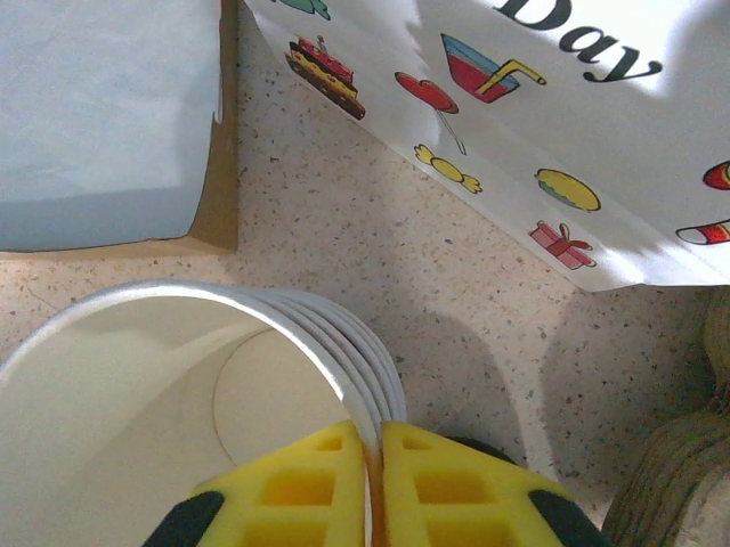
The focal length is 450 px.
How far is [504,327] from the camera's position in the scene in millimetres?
241

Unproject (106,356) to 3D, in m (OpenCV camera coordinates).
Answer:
(-0.063, 0.019, 0.107)

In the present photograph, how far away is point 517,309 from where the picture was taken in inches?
9.50

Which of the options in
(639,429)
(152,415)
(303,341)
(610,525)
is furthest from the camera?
(639,429)

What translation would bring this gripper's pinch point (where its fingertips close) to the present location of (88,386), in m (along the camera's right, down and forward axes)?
(-0.069, -0.008, 0.015)

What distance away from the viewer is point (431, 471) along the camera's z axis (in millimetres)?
71

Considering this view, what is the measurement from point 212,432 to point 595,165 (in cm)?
15.6

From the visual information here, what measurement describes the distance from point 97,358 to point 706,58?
0.135m

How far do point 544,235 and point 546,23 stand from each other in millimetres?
143

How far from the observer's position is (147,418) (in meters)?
0.134

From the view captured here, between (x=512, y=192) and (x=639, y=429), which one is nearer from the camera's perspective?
(x=512, y=192)

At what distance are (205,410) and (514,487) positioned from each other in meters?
0.128

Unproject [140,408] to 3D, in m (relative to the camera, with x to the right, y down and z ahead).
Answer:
(-0.066, 0.038, 0.130)

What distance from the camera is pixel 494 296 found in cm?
24.3

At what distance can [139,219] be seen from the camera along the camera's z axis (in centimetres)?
24.3

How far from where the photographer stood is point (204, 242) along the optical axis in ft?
0.702

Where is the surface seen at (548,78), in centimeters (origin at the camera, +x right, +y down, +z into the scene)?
(4.0, -4.5, 9.9)

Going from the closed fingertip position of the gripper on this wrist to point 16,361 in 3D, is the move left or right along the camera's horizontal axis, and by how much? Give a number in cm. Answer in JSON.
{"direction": "left", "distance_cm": 7.1}

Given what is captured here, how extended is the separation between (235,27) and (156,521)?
0.810 ft

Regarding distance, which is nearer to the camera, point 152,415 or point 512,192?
point 152,415

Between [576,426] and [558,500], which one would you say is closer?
[558,500]

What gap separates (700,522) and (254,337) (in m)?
0.167

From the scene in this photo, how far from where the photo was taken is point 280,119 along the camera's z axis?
0.258 meters

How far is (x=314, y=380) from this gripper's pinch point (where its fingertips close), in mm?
73

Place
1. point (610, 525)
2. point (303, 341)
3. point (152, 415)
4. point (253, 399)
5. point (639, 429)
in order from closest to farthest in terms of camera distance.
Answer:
1. point (303, 341)
2. point (152, 415)
3. point (253, 399)
4. point (610, 525)
5. point (639, 429)

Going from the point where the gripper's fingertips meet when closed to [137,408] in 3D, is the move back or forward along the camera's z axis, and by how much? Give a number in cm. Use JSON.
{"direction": "forward", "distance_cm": 3.6}

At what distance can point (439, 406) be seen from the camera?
241 millimetres
